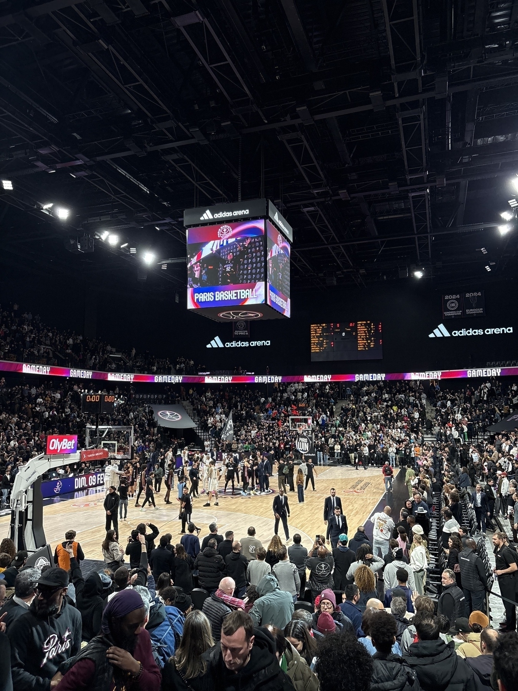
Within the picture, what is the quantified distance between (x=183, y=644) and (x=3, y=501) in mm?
15683

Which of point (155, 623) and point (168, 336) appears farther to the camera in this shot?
point (168, 336)

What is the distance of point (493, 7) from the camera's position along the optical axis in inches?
415

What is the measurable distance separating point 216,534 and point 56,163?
12.4 metres

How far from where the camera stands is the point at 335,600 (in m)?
5.73

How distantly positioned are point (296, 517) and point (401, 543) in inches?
268

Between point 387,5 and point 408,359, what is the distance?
27072 mm

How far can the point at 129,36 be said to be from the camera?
34.3 feet

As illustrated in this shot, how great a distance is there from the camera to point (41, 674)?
2996 millimetres

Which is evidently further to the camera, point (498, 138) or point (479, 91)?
point (498, 138)

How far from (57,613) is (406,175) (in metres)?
16.0

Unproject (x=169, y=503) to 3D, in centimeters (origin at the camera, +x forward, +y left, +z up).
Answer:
(1798, 338, -594)

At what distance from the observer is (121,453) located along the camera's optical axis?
23.4 m

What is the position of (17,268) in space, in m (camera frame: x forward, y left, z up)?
(27.97, 14.15, 4.48)

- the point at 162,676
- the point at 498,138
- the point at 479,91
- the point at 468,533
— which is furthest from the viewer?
the point at 498,138

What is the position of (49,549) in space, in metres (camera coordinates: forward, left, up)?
(7.13, 3.13, -3.05)

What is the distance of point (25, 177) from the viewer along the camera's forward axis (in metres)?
16.6

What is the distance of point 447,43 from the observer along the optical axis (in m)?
10.8

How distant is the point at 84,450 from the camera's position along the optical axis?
62.3 feet

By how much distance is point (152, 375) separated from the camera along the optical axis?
34094 millimetres

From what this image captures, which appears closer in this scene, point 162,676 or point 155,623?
point 162,676

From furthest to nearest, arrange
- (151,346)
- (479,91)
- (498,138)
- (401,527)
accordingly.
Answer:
1. (151,346)
2. (498,138)
3. (479,91)
4. (401,527)

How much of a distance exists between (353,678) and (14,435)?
73.4 feet
